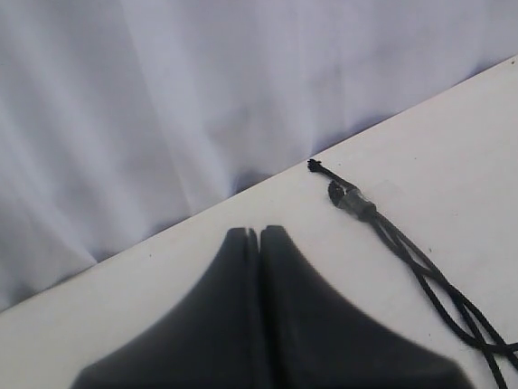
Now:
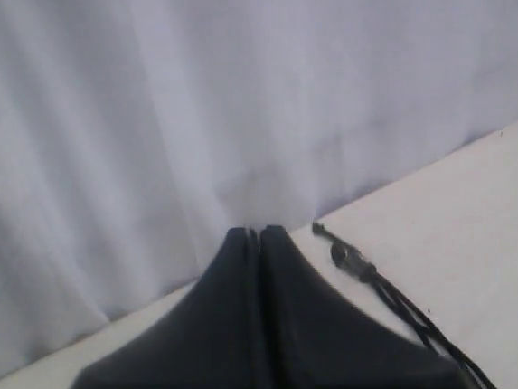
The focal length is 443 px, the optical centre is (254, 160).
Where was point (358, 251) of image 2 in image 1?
[357, 190]
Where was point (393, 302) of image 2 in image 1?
[393, 242]
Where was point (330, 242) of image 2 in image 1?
[327, 180]
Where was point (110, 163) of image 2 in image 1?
[85, 96]
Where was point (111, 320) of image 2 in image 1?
[98, 261]
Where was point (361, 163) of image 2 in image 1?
[362, 95]
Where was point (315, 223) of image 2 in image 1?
[311, 160]
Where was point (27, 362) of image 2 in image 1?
[12, 303]
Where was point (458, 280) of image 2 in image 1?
[462, 220]
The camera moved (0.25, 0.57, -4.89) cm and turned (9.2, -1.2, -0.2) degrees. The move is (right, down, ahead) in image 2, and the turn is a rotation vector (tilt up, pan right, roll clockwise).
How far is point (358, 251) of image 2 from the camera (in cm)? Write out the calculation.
Match in image 1: (357, 190)
Lens distortion: small
Without the rotation = (357, 190) rotated by (-9.2, 1.2, 0.2) degrees = (369, 264)
Disparity in y = 264 - 251 = 13 px
Pixels from centre = 264 - 160 = 104 px
Depth = (focal length × move down - pixels from centre × move ahead) / disparity = (443 × 0.57 - 104 × (-4.89)) / 13 = (252.51 - (-508.56)) / 13 = 761.07 / 13 = 58.5 cm
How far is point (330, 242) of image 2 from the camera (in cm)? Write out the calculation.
Match in image 1: (327, 180)
Lens distortion: small
Without the rotation = (327, 180) rotated by (-9.2, 1.2, 0.2) degrees = (338, 253)
Disparity in y = 253 - 242 = 11 px
Pixels from centre = 253 - 160 = 93 px
Depth = (focal length × move down - pixels from centre × move ahead) / disparity = (443 × 0.57 - 93 × (-4.89)) / 11 = (252.51 - (-454.77)) / 11 = 707.28 / 11 = 64.3 cm
